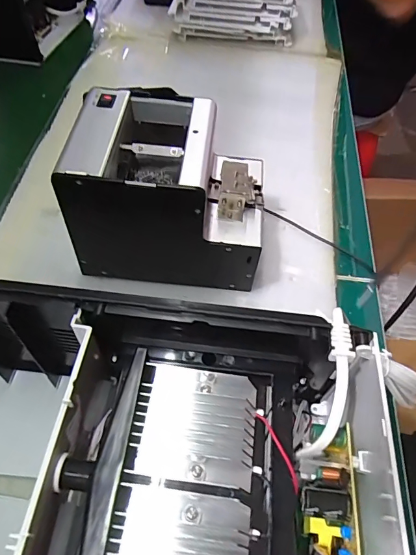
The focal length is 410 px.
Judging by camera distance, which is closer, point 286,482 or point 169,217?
point 286,482

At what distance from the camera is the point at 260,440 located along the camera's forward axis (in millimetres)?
265

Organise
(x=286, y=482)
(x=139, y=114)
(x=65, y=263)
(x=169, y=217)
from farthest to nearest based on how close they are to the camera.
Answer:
(x=65, y=263) → (x=139, y=114) → (x=169, y=217) → (x=286, y=482)

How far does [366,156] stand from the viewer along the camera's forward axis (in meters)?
1.17

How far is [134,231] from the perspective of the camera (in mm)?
371

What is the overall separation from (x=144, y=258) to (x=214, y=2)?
0.53 m

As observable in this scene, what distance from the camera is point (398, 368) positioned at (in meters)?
0.37

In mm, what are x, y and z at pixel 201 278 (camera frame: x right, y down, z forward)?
(-7, 1, 425)

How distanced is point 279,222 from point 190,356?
248 millimetres

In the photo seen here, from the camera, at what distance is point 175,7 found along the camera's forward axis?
2.283 ft

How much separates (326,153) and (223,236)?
11.41 inches

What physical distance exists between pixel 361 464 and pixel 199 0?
733mm

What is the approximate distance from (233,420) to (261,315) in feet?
0.24

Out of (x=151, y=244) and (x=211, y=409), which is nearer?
(x=211, y=409)

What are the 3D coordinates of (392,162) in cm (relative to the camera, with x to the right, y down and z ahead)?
(75.1, -46.8, 166.9)

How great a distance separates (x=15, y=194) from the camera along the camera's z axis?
501mm

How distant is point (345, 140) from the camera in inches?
23.73

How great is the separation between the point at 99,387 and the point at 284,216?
28.9 centimetres

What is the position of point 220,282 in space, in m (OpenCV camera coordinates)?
(0.013, 0.005, 0.428)

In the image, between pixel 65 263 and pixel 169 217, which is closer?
pixel 169 217

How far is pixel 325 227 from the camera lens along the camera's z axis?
492 millimetres

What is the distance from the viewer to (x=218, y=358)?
294 millimetres

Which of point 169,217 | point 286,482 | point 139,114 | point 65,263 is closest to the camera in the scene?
point 286,482
